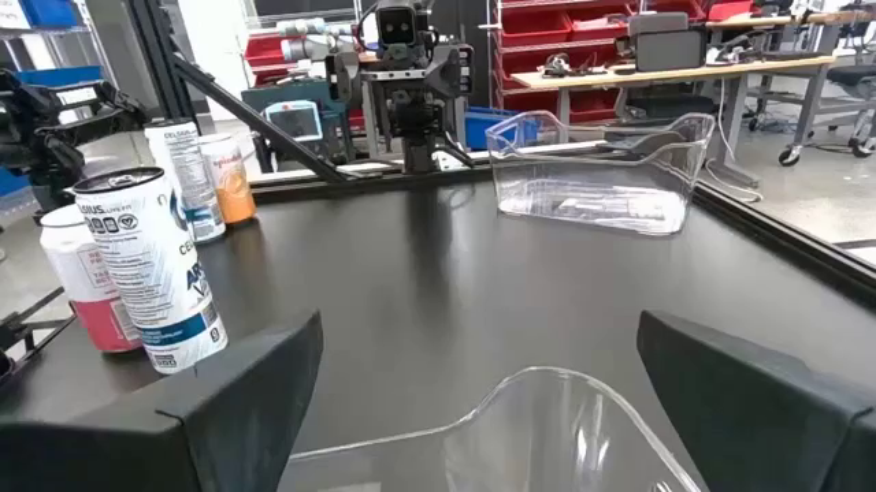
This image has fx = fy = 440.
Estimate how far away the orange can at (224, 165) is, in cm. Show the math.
True size ≈ 12.6 cm
Opposite edges: (216, 134), (239, 221)
Size in pixels = √((239 − 216)² + (221 − 134)²) = 90 px
Distance = focal length × true size / size in pixels = 440 × 12.6 / 90 = 61.6 cm
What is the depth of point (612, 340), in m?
0.35
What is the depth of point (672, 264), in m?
0.46
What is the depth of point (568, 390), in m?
0.31
